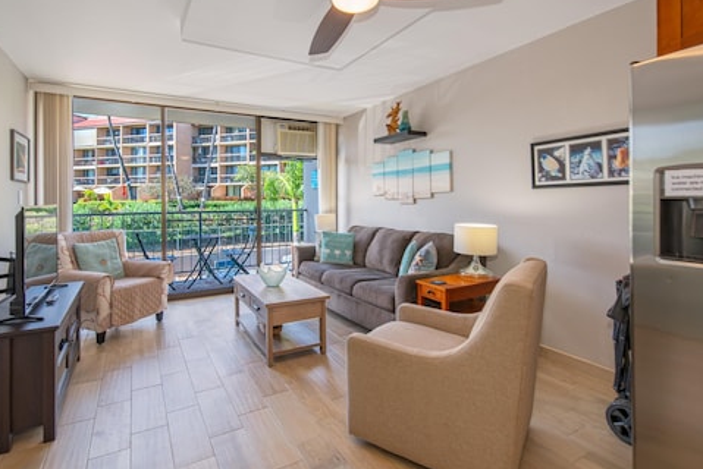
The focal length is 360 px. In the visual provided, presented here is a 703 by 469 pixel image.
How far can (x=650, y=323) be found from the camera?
1573 millimetres

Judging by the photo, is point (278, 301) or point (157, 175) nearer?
point (278, 301)

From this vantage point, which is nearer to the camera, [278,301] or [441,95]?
[278,301]

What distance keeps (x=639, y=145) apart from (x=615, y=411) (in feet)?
4.57

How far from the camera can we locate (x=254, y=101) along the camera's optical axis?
178 inches

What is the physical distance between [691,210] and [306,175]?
5.09 m

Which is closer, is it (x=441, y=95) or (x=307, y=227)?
(x=441, y=95)

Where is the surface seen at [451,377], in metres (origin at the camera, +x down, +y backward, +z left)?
(0.59, -1.54, -0.39)

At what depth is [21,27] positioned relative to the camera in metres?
2.44

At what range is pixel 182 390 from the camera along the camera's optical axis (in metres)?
2.21

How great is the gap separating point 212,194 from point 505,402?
4724mm

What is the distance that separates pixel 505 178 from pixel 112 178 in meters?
4.50

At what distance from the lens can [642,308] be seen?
62.8 inches

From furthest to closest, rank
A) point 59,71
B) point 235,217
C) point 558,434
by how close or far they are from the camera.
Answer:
point 235,217 → point 59,71 → point 558,434

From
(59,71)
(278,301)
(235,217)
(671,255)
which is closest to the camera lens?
(671,255)

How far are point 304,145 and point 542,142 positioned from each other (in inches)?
129

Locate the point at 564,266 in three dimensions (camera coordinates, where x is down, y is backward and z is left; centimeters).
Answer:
(24, -295, -156)

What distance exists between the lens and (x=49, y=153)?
3576mm

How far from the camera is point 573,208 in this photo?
2.90 metres

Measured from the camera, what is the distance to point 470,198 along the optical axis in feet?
12.0

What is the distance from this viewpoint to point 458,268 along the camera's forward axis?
3.42 m

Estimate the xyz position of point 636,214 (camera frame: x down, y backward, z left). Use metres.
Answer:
(-0.07, -1.60, -1.10)

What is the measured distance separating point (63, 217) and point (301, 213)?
3263 mm
